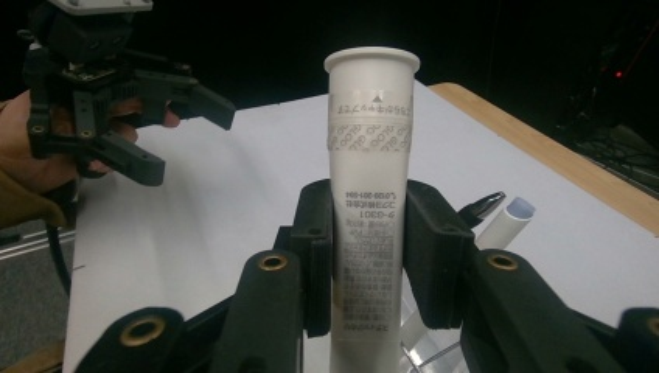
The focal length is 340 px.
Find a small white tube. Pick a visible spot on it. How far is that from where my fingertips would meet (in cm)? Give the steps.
Where the fingertips would meet: at (355, 212), depth: about 11.2 cm
Small white tube: at (513, 216), depth: about 15.8 cm
Ahead = object depth - fingertip depth = 15.8 - 11.2 = 4.6 cm
Right of the fingertips: about 7.8 cm
Down from the fingertips: about 0.6 cm
Straight-line distance = sqrt(ahead^2 + right^2 + down^2) = sqrt(4.6^2 + 7.8^2 + 0.6^2) = 9.1 cm
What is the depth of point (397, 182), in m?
0.08
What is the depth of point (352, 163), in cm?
7.8
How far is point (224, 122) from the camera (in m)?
0.30
